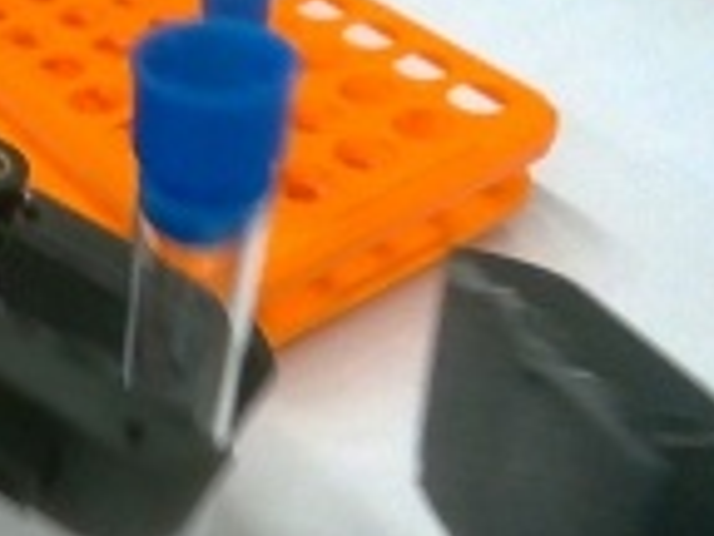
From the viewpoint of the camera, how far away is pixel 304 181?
0.299 m

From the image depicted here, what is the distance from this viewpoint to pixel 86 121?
306mm

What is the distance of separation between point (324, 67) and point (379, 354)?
0.092 metres

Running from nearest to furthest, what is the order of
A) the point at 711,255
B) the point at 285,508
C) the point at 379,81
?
the point at 285,508, the point at 379,81, the point at 711,255

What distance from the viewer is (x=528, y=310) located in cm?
9.4

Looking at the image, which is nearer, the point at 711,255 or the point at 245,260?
the point at 245,260

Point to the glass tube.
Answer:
(180,300)

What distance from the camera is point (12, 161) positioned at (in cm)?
15.2

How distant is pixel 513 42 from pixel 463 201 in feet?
0.446

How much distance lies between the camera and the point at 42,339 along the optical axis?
0.411 feet

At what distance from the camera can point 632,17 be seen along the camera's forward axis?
0.466m

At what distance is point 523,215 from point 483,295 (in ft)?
0.902

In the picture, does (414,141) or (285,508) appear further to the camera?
(414,141)

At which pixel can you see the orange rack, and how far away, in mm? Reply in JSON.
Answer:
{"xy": [428, 101], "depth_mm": 328}

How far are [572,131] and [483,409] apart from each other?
12.63 inches

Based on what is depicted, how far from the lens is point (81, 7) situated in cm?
35.7

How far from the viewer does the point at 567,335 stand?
9.1cm

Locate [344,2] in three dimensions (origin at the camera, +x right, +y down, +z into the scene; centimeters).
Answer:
(-0.5, -8.8, 36.6)

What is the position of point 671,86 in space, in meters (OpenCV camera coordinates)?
(0.110, -0.066, 0.431)
